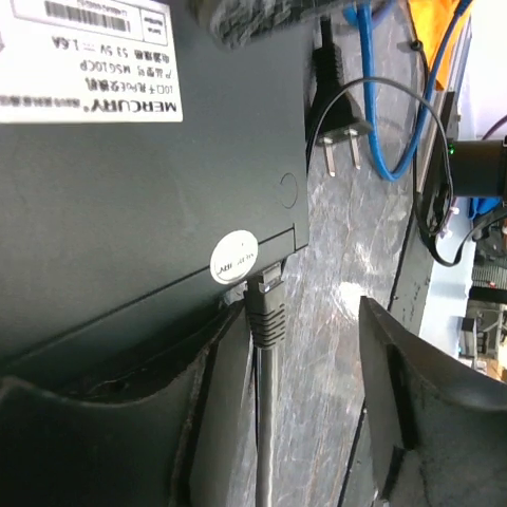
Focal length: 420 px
Would a leftward swipe starting at the dark plug seen at column 266, row 314, as seen by the camera, head toward the white label seen at column 69, row 58?
Yes
Imagine looking back at the camera from the far side of the scene. Would the white label seen at column 69, row 58 be on your right or left compared to the loose two-prong power plug seen at column 335, row 116?
Right
Suppose the loose two-prong power plug seen at column 335, row 116 moved straight down the image without any sideways drift. Would it end up in the right half of the frame?
Yes
If a fog effect that thickens with distance were added to this image, which of the white label seen at column 69, row 58 or the loose two-prong power plug seen at column 335, row 116 would stay more clearly visible?
The white label
